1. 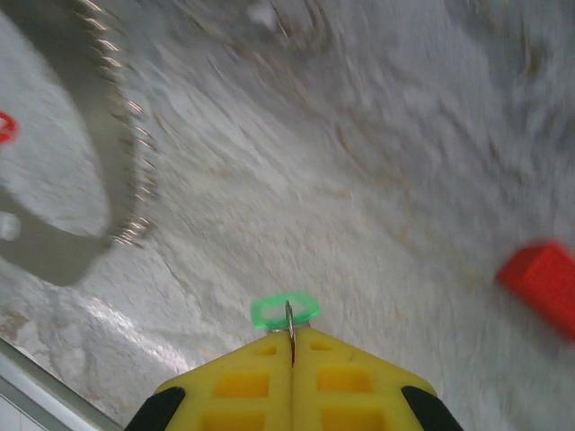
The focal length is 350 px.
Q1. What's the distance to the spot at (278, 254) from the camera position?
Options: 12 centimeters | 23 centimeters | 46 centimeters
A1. 23 centimeters

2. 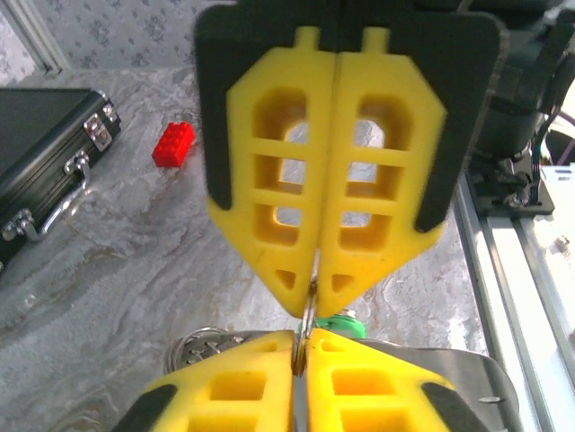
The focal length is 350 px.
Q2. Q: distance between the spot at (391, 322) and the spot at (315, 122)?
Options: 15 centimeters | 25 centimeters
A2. 25 centimeters

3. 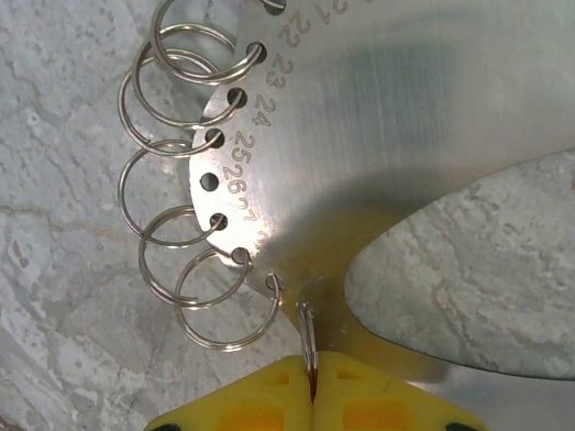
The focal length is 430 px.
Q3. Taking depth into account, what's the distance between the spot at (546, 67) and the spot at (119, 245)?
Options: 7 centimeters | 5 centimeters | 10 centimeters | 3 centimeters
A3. 10 centimeters

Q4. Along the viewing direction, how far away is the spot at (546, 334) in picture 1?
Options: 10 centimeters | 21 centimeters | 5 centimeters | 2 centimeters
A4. 21 centimeters

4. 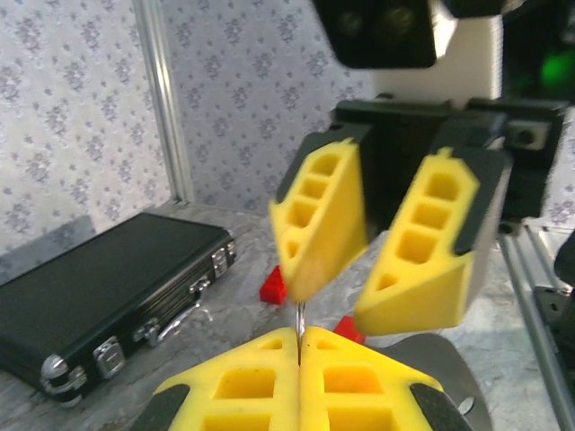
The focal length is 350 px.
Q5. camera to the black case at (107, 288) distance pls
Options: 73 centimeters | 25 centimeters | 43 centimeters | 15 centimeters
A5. 43 centimeters

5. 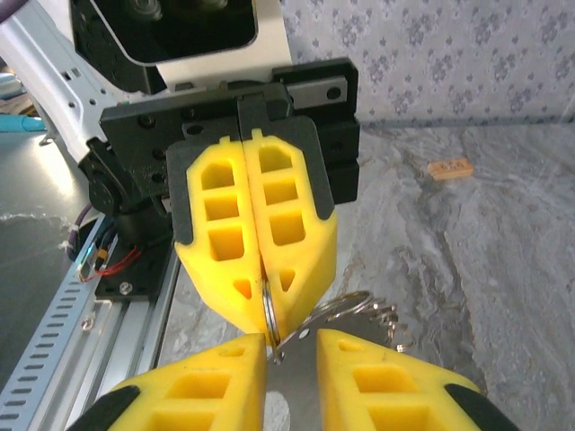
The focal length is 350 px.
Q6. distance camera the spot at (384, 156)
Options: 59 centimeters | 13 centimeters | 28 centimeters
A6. 59 centimeters

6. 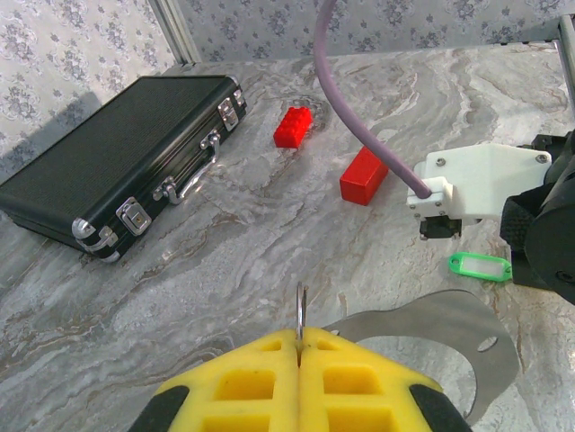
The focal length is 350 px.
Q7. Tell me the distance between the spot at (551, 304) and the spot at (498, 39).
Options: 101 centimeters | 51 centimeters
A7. 51 centimeters

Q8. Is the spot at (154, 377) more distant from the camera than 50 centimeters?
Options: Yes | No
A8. No

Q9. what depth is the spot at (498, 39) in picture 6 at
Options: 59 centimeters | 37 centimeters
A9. 59 centimeters

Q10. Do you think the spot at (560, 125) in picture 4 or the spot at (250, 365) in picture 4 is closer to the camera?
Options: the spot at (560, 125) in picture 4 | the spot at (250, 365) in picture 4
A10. the spot at (250, 365) in picture 4

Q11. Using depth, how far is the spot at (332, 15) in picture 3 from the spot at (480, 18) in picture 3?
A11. 3 centimeters

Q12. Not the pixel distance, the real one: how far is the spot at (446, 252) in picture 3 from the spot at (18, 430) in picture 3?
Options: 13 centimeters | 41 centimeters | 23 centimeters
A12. 13 centimeters

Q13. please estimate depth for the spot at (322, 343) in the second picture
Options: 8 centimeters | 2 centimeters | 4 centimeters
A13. 8 centimeters

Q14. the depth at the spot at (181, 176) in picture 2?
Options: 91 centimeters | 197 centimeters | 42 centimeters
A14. 42 centimeters

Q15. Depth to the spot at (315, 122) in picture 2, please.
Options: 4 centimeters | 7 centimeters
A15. 7 centimeters

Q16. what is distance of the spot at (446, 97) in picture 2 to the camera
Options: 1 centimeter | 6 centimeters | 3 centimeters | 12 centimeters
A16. 6 centimeters

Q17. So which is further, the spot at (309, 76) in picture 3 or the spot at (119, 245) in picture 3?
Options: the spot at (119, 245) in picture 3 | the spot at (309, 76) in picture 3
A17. the spot at (119, 245) in picture 3

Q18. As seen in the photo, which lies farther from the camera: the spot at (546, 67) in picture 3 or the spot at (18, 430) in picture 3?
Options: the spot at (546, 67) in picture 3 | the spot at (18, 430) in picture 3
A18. the spot at (18, 430) in picture 3

